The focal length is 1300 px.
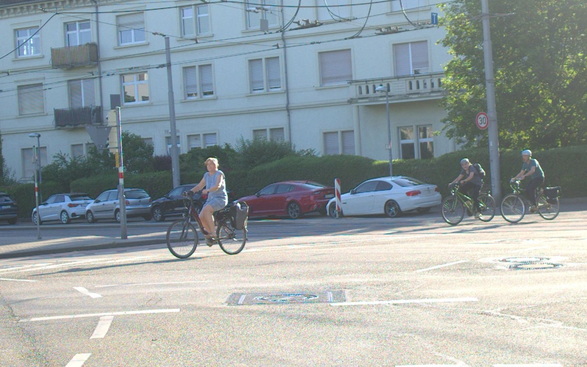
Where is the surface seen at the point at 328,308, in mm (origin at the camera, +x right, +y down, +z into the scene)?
(357, 1258, 13181)

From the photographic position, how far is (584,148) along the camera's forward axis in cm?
4389

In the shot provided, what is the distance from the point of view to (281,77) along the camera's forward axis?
238ft

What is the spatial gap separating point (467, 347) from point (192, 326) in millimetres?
2825

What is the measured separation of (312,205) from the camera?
48.6 metres

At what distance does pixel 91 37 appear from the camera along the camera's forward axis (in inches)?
3101

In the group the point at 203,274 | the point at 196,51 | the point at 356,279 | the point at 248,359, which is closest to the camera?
the point at 248,359

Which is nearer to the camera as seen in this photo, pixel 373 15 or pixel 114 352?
pixel 114 352

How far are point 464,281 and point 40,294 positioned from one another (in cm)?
511

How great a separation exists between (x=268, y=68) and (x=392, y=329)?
61.9m

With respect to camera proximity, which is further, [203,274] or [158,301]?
[203,274]

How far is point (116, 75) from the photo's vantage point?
3064 inches

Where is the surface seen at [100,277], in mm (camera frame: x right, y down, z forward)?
(-2680, 1292, 18004)

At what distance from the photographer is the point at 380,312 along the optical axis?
1269cm

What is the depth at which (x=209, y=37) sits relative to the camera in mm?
74492

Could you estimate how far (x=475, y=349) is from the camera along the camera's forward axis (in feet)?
33.6

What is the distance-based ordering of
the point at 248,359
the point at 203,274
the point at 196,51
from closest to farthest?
the point at 248,359, the point at 203,274, the point at 196,51

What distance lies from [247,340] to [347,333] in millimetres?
906

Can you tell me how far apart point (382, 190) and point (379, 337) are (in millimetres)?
34516

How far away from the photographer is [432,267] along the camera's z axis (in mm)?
17325

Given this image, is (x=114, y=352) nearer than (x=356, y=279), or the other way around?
(x=114, y=352)

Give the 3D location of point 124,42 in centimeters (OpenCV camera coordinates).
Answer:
(-1008, -836, 7740)

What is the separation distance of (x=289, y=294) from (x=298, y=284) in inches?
47.6
